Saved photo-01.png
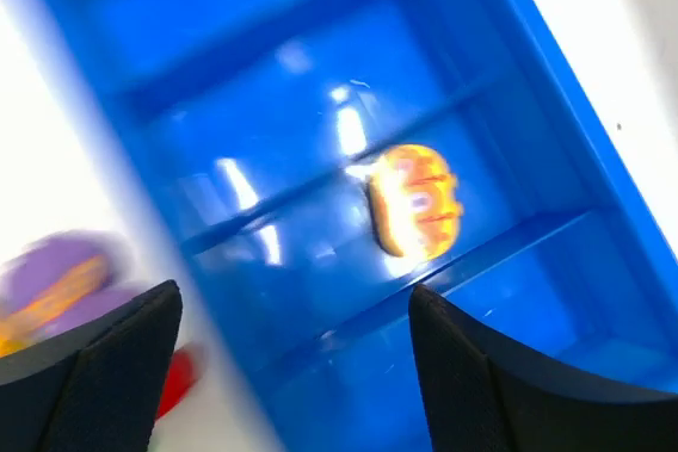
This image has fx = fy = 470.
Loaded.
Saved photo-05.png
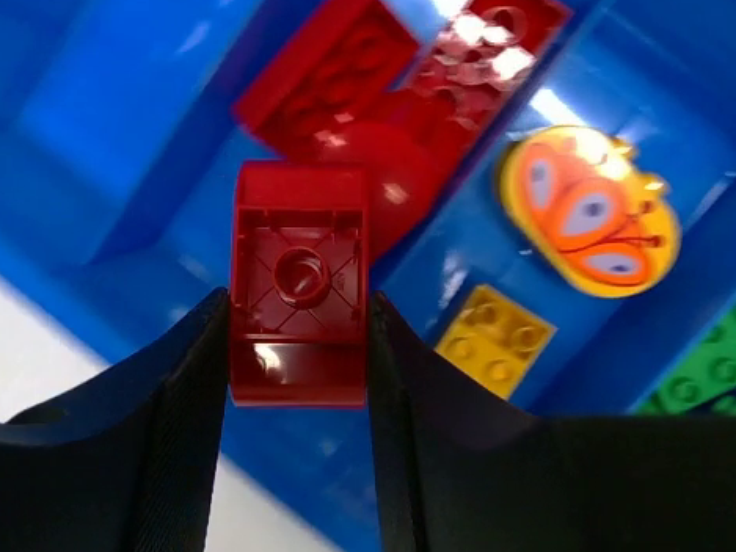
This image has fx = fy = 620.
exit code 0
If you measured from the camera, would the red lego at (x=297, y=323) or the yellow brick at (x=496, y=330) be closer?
red lego

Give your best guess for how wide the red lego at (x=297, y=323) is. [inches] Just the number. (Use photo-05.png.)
1.2

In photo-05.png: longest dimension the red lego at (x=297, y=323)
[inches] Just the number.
2.2

